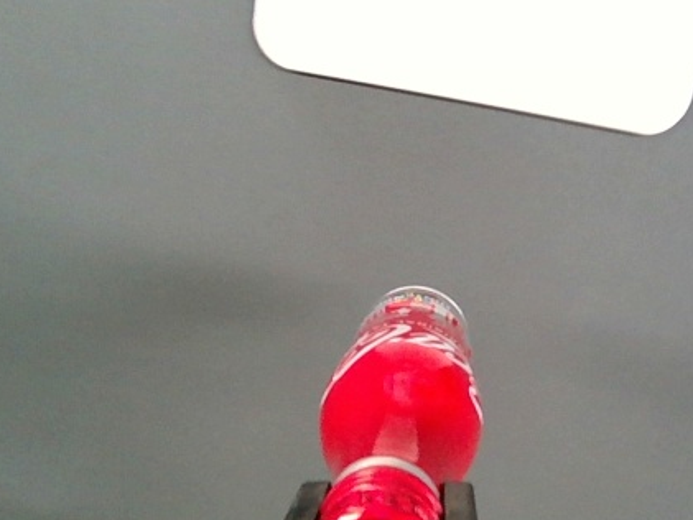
How far away does the surface at (127, 287) sit from the point where this was shot, in cm? Answer: Approx. 62.0 cm
Tell me how far into the scene the coke bottle at (399, 399) sits, measured from the camera. I need it in cm. Answer "n/a" if you can't see it. Answer: Approx. 17.2 cm
Any tray in view? Yes or no? Answer: Yes
